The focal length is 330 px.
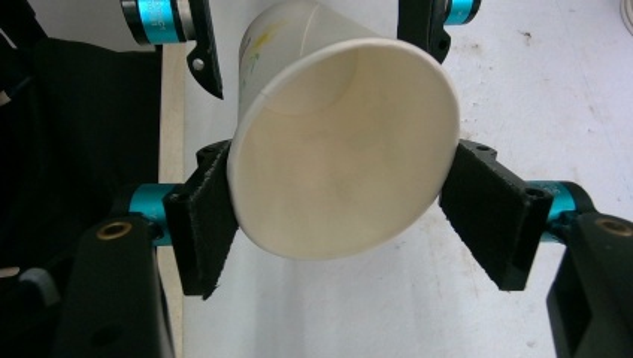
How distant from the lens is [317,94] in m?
0.137

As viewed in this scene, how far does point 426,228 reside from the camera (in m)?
0.198

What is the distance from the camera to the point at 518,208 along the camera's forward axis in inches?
2.90

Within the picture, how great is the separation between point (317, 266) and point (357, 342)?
46 millimetres

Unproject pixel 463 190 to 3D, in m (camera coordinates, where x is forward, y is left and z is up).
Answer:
(0.094, -0.043, -0.003)

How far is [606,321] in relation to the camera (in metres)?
0.051

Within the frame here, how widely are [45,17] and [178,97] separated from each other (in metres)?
1.073

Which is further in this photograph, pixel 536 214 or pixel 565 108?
pixel 565 108

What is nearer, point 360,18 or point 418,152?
point 418,152

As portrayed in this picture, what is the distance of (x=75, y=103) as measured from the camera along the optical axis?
28.1 cm

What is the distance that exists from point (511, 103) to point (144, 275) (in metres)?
0.258

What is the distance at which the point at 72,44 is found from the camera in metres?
0.313

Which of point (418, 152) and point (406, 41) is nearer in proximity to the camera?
point (418, 152)

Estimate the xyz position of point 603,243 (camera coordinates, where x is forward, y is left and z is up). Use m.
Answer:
(0.060, -0.054, -0.012)

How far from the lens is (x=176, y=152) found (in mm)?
191

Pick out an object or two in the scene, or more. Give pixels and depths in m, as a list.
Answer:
- cup [344, 157]: 0.122 m

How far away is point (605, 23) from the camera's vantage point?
27.2cm

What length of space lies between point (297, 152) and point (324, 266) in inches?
3.32
